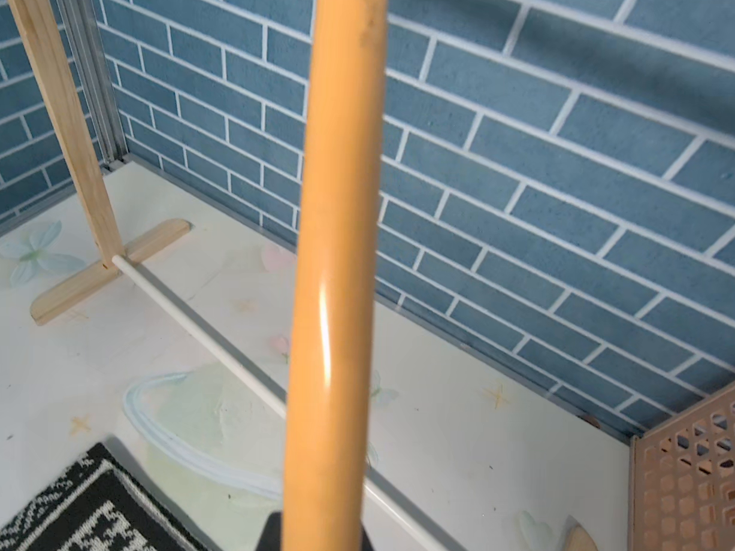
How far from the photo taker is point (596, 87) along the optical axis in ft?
1.18

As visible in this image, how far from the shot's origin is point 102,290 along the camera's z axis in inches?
18.52

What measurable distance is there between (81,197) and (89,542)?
1.079ft

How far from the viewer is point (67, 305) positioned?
17.37 inches

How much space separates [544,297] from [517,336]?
7.0 centimetres

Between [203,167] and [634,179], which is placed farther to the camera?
[203,167]

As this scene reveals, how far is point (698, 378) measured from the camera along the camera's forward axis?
462 millimetres

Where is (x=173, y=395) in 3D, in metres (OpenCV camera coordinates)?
(-0.214, 0.124, 0.410)

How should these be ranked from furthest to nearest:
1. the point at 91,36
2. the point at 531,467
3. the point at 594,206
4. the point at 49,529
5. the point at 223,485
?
the point at 91,36 > the point at 531,467 > the point at 594,206 > the point at 223,485 > the point at 49,529

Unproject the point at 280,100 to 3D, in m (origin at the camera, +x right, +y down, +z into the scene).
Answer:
(-0.109, -0.199, 0.494)

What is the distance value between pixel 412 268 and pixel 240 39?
1.106 feet

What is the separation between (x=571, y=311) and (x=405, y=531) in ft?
0.93

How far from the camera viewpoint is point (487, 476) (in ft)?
1.48

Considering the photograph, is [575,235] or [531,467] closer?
[575,235]

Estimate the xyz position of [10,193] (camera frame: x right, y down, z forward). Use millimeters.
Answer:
(-513, -111, 510)

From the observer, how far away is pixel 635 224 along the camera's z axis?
0.41 meters

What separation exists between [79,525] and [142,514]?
0.05m

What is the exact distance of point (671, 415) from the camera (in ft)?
1.65

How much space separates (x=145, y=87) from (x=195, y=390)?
445 mm

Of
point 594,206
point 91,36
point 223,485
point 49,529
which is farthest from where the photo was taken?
point 91,36

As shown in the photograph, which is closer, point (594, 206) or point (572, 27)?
point (572, 27)

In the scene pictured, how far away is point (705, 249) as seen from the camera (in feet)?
1.29

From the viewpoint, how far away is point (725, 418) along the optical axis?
43.1cm
